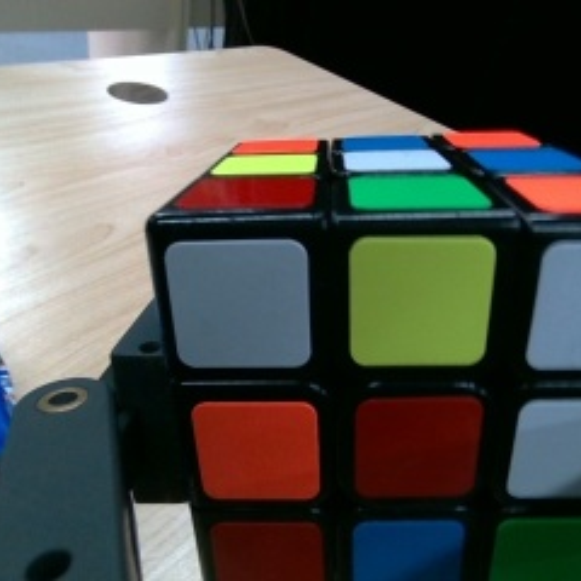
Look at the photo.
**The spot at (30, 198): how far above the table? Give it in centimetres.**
It's 0.0 centimeters up.

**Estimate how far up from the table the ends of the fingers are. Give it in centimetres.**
The drop is 10.8 centimeters.

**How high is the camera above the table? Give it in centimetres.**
The camera is at 17.5 centimeters.

